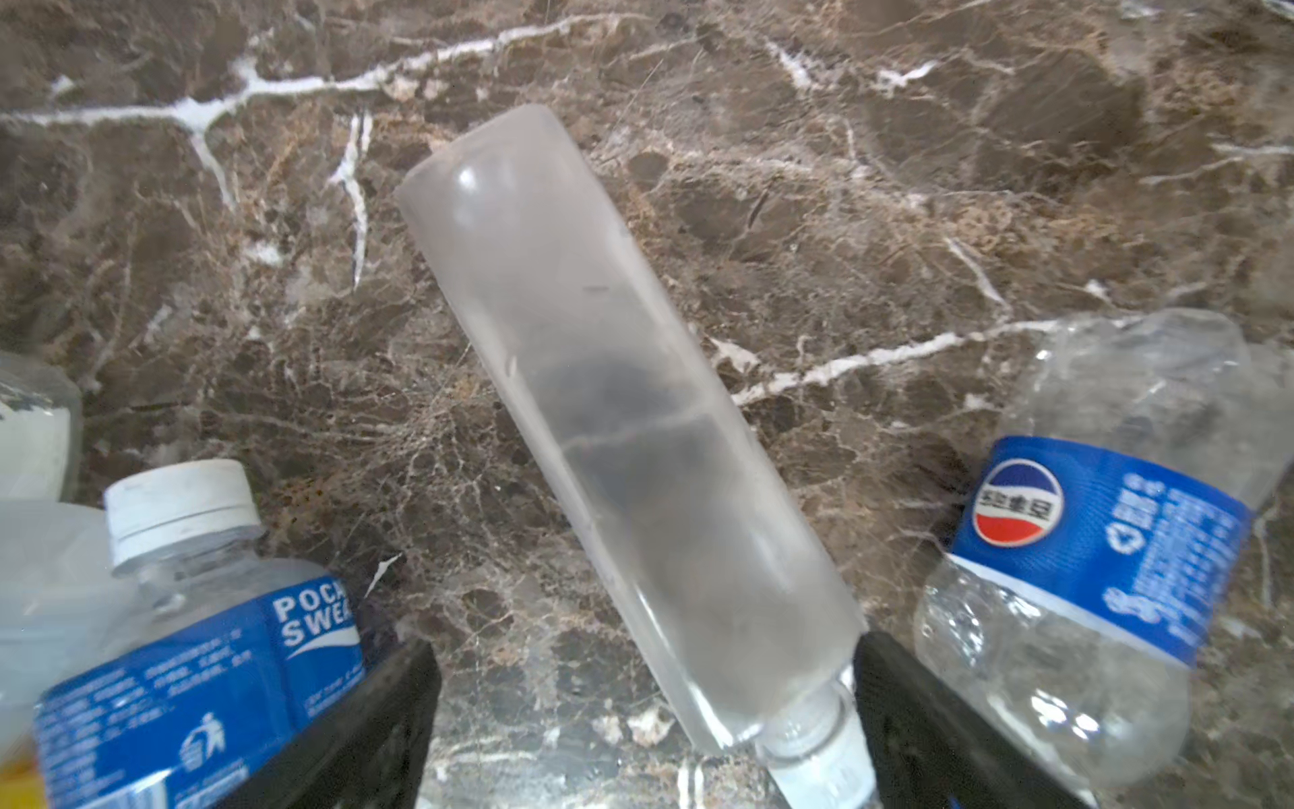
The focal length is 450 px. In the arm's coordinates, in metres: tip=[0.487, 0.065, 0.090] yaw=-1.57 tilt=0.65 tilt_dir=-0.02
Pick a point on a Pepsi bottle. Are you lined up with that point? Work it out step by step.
Pepsi bottle: pixel (1092, 559)
Where the gripper would land if lowered vertically: (644, 623)
Gap right in the image ~ 0.123 m
Gap up in the image ~ 0.017 m
Image right, in the arm's axes = (cos(yaw), sin(yaw)) = (cos(-1.57), sin(-1.57)) = (0.001, -1.000)
Image up, in the arm's axes = (-sin(yaw), cos(yaw)) = (1.000, 0.001)
Move = gap right * image right + gap up * image up = 0.123 * (0.001, -1.000) + 0.017 * (1.000, 0.001) = (0.017, -0.123) m
Goal = tip + move = (0.487, 0.065) + (0.017, -0.123) = (0.504, -0.058) m
Length of the move = sqrt(0.017**2 + (-0.123)**2) = 0.124 m
Lined up (within 0.02 m)? 0.124 >= 0.02, so no
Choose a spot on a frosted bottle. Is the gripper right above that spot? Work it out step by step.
Frosted bottle: pixel (616, 420)
Where the gripper would land if lowered vertically: (644, 623)
Gap right in the image ~ -0.009 m
Gap up in the image ~ 0.051 m
Image right, in the arm's axes = (cos(yaw), sin(yaw)) = (cos(-1.57), sin(-1.57)) = (0.001, -1.000)
Image up, in the arm's axes = (-sin(yaw), cos(yaw)) = (1.000, 0.001)
Move = gap right * image right + gap up * image up = -0.009 * (0.001, -1.000) + 0.051 * (1.000, 0.001) = (0.051, 0.009) m
Goal = tip + move = (0.487, 0.065) + (0.051, 0.009) = (0.538, 0.074) m
Length of the move = sqrt(0.051**2 + 0.009**2) = 0.052 m
Lined up (within 0.02 m)? 0.052 >= 0.02, so no
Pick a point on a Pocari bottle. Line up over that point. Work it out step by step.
Pocari bottle: pixel (197, 651)
Where the gripper would land if lowered vertically: (644, 623)
Gap right in the image ~ -0.108 m
Gap up in the image ~ -0.005 m
Image right, in the arm's axes = (cos(yaw), sin(yaw)) = (cos(-1.57), sin(-1.57)) = (0.001, -1.000)
Image up, in the arm's axes = (-sin(yaw), cos(yaw)) = (1.000, 0.001)
Move = gap right * image right + gap up * image up = -0.108 * (0.001, -1.000) + (-0.005) * (1.000, 0.001) = (-0.005, 0.108) m
Goal = tip + move = (0.487, 0.065) + (-0.005, 0.108) = (0.482, 0.173) m
Length of the move = sqrt((-0.005)**2 + 0.108**2) = 0.108 m
Lined up before the move (within 0.02 m)? 0.108 >= 0.02, so no
